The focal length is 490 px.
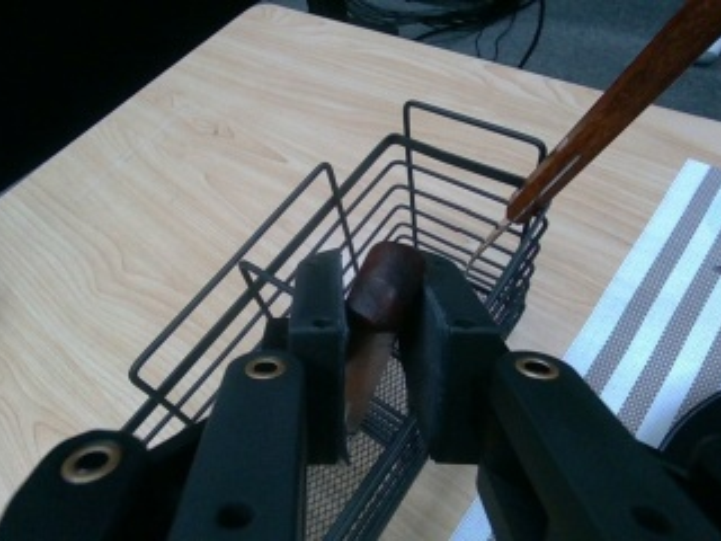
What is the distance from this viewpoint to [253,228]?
38.7cm

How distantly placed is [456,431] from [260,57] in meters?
0.534

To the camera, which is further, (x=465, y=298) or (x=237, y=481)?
(x=465, y=298)

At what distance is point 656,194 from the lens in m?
0.353

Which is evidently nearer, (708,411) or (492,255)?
(708,411)

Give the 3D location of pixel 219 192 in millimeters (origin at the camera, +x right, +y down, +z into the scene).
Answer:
(-123, -68, 418)

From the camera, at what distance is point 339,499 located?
0.266m

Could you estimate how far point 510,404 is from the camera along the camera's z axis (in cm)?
6.7

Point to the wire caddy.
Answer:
(433, 192)

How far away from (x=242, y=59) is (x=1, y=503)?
1.509ft

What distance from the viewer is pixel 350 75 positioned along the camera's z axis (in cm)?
48.4

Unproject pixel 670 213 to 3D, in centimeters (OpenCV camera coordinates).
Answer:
(20.6, -3.9, 34.2)

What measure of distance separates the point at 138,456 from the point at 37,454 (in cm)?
32.7

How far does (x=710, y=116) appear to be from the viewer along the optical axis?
3.924ft

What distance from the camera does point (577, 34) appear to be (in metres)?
1.452

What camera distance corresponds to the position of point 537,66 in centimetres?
140.0

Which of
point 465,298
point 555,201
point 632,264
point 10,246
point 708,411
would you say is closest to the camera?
point 465,298

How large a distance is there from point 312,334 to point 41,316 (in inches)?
15.10
